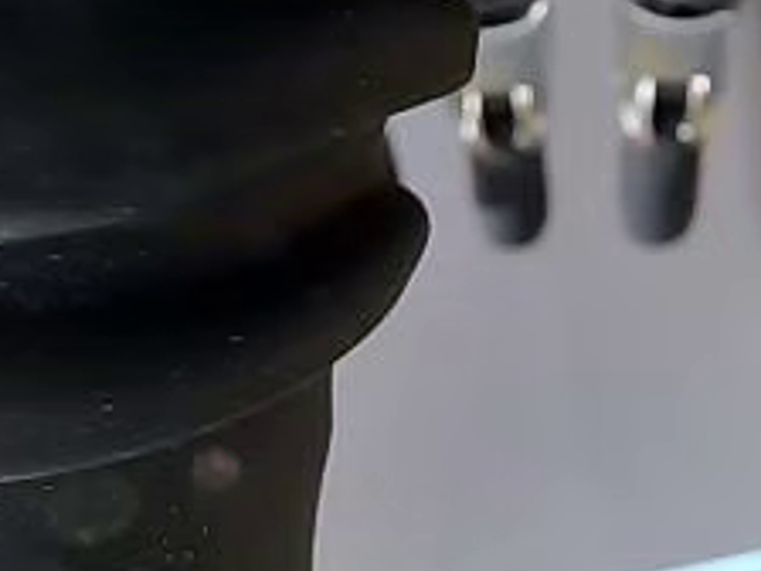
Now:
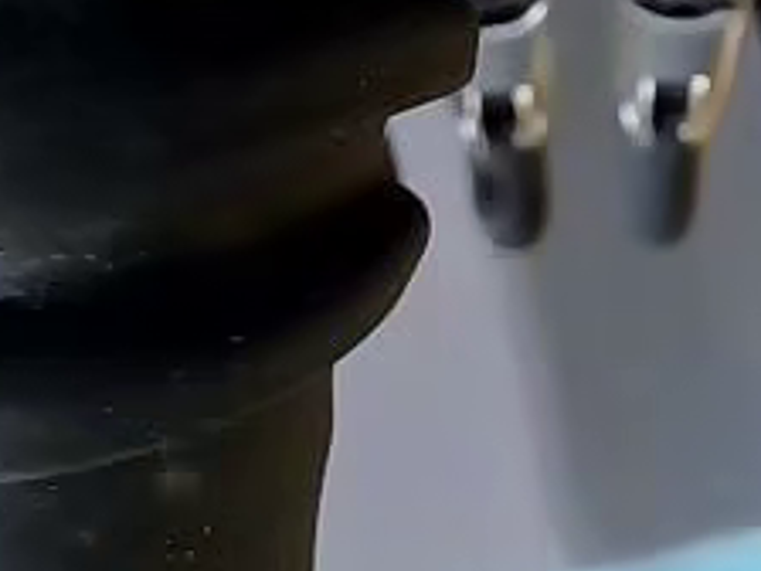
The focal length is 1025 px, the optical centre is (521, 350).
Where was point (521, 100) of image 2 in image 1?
on the gripper
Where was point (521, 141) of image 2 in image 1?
on the gripper
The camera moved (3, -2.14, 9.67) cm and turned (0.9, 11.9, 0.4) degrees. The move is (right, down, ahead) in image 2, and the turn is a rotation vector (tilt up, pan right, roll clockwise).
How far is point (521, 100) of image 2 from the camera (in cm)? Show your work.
Match in image 1: it moves with the camera, so can't triangulate
Depth: about 17.3 cm
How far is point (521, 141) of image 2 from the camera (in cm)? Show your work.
Match in image 1: it moves with the camera, so can't triangulate
Depth: about 18.0 cm
